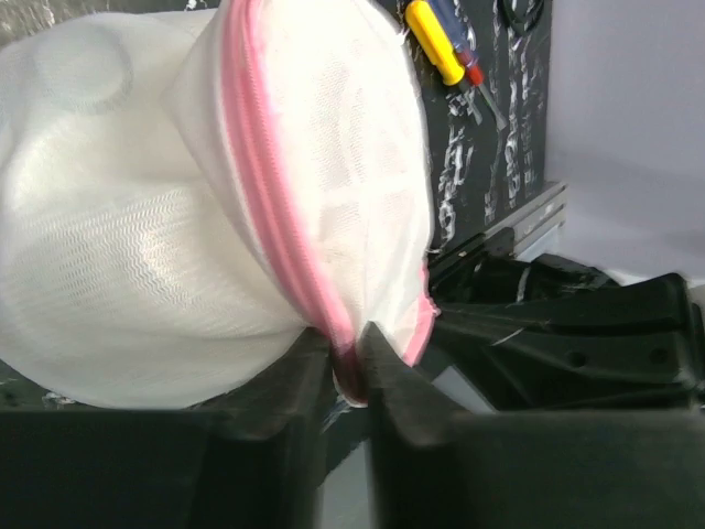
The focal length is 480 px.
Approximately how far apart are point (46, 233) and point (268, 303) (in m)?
0.063

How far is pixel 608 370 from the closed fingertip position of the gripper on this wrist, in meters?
0.133

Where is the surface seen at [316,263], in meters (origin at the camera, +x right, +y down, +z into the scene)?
(-0.009, 0.000, 0.123)

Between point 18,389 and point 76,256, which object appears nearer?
point 76,256

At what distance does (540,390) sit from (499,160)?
0.365 m

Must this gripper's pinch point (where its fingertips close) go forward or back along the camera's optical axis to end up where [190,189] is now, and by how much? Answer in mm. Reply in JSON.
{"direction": "back", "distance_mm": 19}

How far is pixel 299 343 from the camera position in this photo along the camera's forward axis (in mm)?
118

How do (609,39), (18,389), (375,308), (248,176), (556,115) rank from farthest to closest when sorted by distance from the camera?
1. (556,115)
2. (609,39)
3. (18,389)
4. (375,308)
5. (248,176)

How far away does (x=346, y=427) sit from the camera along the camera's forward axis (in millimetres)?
403

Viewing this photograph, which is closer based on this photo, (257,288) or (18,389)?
(257,288)

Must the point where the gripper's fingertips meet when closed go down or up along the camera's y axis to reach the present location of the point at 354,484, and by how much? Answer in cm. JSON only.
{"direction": "down", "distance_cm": 18.1}

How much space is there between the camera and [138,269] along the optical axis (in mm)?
126

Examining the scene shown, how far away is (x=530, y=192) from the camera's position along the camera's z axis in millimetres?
639

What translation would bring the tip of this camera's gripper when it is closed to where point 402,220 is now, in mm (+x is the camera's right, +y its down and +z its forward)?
(20, -34, 11)

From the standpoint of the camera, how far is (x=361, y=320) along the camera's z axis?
13.3 cm

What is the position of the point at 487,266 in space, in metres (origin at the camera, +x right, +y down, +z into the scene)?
(0.147, 0.002, 0.518)

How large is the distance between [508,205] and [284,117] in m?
0.512

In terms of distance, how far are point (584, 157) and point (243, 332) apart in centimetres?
68.0

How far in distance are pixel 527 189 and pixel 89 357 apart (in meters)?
0.588

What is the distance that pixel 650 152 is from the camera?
626 mm

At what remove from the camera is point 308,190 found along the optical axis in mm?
126

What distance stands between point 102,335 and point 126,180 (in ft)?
0.149

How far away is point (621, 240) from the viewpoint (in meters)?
0.696

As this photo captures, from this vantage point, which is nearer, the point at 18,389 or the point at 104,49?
the point at 104,49

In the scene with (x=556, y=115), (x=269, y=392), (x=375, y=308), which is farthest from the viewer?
(x=556, y=115)

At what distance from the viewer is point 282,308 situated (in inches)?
5.24

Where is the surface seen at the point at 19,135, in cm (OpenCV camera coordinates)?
(-9.6, -3.8, 13.6)
